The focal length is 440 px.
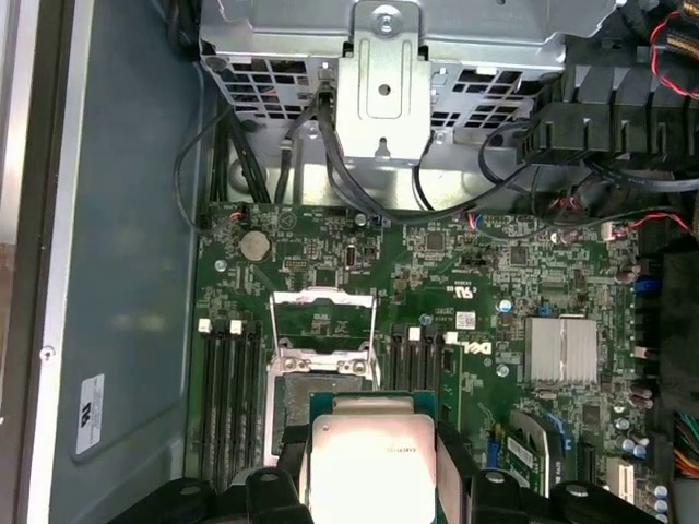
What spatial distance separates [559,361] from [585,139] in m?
0.141

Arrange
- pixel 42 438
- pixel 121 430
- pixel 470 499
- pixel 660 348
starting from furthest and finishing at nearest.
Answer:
pixel 660 348, pixel 121 430, pixel 42 438, pixel 470 499

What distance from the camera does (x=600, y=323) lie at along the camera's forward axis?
0.295 metres

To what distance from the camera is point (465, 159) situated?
317 mm

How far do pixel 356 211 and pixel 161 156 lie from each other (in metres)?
0.127

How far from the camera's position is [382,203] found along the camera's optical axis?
31.4cm

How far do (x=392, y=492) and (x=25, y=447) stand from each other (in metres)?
0.123

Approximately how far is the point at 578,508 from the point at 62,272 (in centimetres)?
16.6

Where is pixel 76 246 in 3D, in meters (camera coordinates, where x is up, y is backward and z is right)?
(0.008, -0.164, -0.103)

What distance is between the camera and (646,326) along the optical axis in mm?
288

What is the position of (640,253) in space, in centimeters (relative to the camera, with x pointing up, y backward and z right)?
(0.9, -29.6, 20.2)

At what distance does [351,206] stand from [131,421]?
184mm

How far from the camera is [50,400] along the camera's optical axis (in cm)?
14.4

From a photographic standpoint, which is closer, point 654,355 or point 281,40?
point 281,40

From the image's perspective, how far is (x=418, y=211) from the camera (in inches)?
11.76

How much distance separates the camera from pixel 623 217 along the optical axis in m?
0.300

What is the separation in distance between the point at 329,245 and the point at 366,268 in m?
0.030

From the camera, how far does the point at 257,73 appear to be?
0.808 feet

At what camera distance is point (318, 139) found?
317mm

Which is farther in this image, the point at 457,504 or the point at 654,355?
the point at 654,355

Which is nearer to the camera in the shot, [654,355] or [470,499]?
[470,499]

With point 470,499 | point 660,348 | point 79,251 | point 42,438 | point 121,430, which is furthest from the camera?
point 660,348

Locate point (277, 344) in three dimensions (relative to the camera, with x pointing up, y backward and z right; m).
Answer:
(-0.052, -0.289, -0.046)
